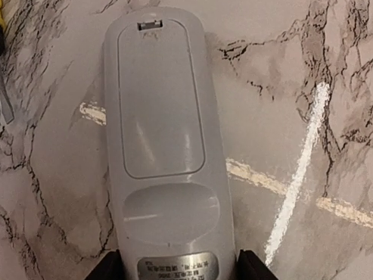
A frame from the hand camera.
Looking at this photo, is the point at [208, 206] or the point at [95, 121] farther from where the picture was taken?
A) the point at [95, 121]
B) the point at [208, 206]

A

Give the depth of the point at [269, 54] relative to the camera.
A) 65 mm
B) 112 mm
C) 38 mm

B

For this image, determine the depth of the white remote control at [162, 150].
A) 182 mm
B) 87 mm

B

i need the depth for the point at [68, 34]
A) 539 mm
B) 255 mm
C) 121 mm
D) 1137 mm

C

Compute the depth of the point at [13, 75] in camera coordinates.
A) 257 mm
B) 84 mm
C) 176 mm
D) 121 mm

D

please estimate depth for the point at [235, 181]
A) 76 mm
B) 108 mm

B

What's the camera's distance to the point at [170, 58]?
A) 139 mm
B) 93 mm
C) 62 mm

B

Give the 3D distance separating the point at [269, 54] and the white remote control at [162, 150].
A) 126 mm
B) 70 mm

B

